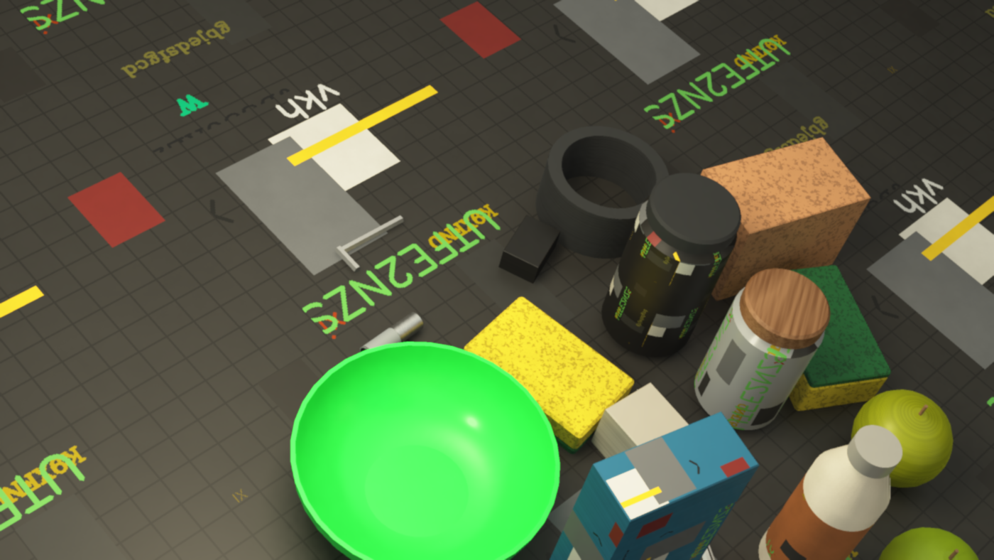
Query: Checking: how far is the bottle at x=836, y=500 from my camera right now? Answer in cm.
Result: 87.0
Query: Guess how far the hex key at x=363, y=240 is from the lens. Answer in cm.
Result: 106.5
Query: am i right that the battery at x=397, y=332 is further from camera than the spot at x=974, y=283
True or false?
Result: False.
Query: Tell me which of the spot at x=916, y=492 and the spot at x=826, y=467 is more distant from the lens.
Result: spot at x=916, y=492
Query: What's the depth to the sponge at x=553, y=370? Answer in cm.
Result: 99.7
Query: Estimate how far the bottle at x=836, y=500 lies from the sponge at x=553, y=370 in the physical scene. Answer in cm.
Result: 22.4
